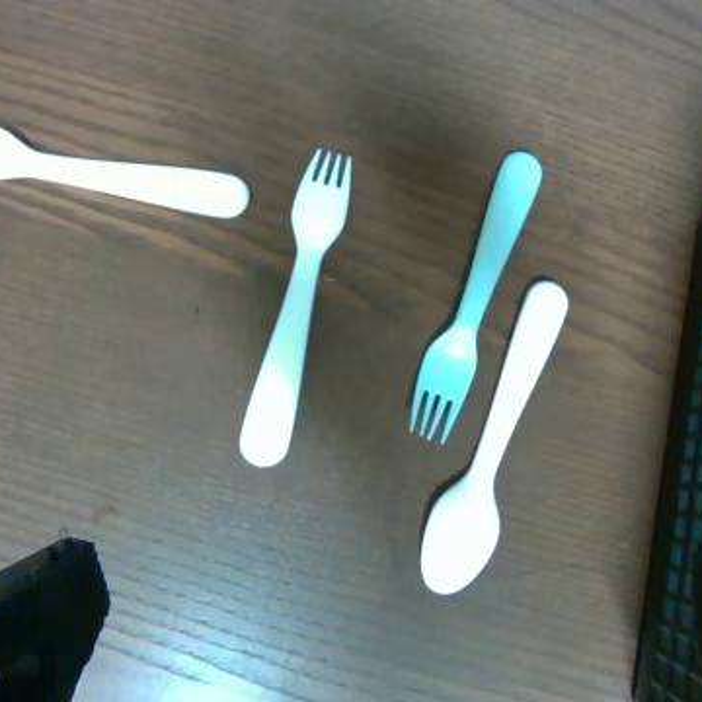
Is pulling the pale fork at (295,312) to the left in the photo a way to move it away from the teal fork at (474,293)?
Yes.
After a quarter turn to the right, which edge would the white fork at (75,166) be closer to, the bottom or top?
Top.
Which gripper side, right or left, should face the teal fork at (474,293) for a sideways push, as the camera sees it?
Right.
